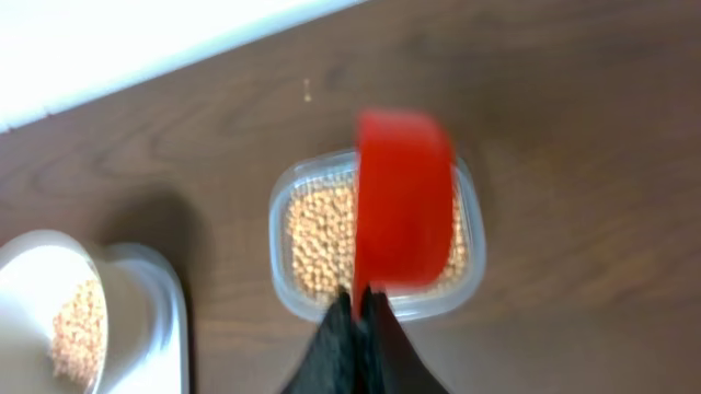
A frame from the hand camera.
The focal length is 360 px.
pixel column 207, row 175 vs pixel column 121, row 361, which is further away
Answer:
Pixel column 207, row 175 is the farther one.
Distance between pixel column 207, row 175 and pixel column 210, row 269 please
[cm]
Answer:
Looks like 10.6 cm.
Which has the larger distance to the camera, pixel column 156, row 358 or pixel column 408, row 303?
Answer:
Pixel column 156, row 358 sits farther back.
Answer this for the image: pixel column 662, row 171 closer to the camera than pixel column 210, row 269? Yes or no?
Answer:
Yes
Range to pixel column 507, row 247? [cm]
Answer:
Depth: 29.8 cm.
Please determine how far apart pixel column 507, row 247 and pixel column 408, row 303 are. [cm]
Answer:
approx 10.8 cm
